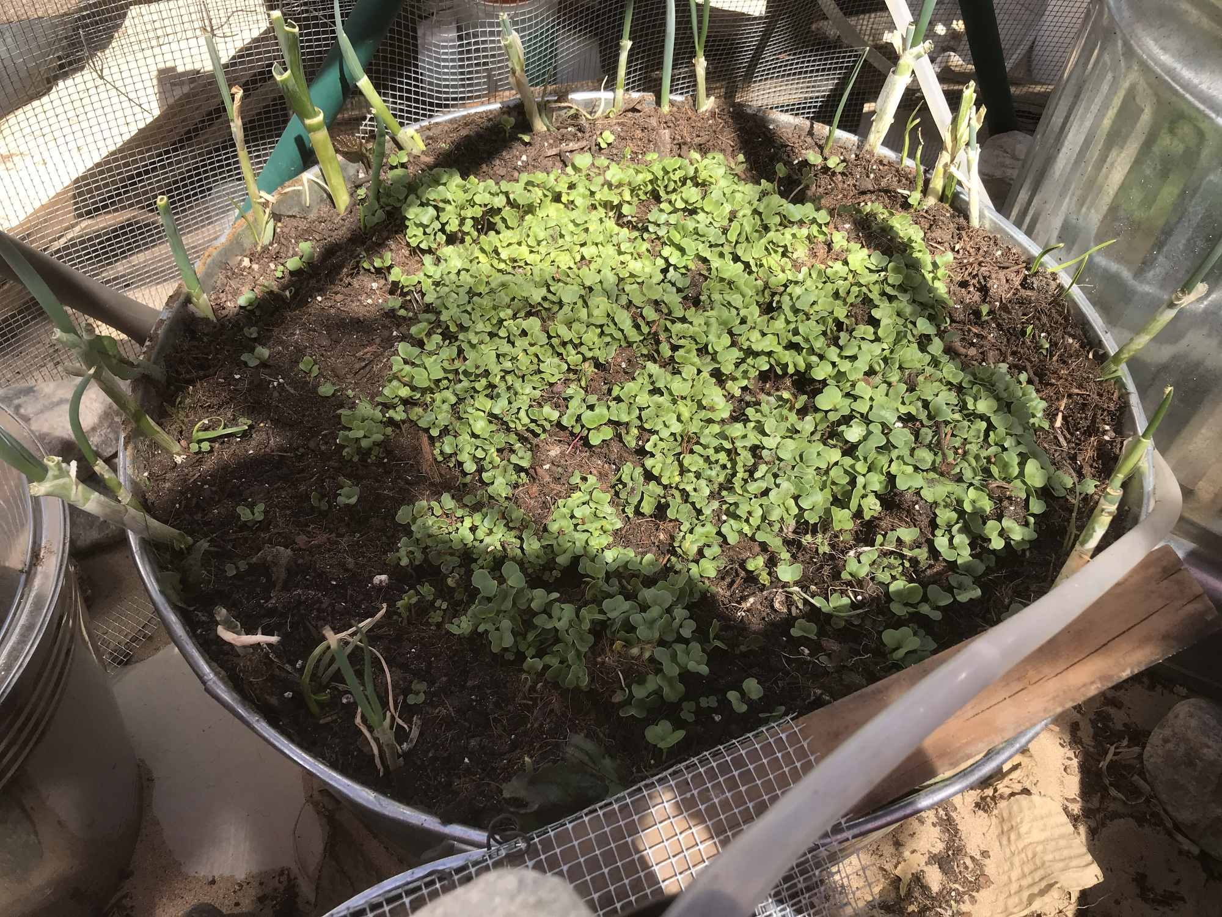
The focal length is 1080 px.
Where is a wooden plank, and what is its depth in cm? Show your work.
Location: (1040, 677)
Edges: (820, 754), (1205, 596)
Apparent size = sqrt((1205 - 820)**2 + (754 - 596)**2) = 416 px
Real size ~ 16.6 cm
Depth = focal length * real size / apparent size = 1080 * 16.6 / 416 = 43.1 cm
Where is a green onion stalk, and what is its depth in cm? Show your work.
Location: (238, 140)
Edges: (209, 30), (265, 243)
Apparent size = sqrt((265 - 209)**2 + (243 - 30)**2) = 220 px
Real size ~ 11.9 cm
Depth = focal length * real size / apparent size = 1080 * 11.9 / 220 = 58.4 cm
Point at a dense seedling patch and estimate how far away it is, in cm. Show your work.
Location: (688, 417)
Edges: (395, 362), (1061, 490)
Apparent size = sqrt((1061 - 395)**2 + (490 - 362)**2) = 678 px
Real size ~ 35.5 cm
Depth = focal length * real size / apparent size = 1080 * 35.5 / 678 = 56.5 cm
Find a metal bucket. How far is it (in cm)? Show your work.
Location: (428, 825)
Edges: (156, 605), (1146, 510)
Apparent size = sqrt((1146 - 156)**2 + (605 - 510)**2) = 995 px
Real size ~ 41.1 cm
Depth = focal length * real size / apparent size = 1080 * 41.1 / 995 = 44.6 cm
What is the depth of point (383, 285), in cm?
63.1
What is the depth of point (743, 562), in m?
0.536
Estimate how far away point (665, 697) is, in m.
0.481
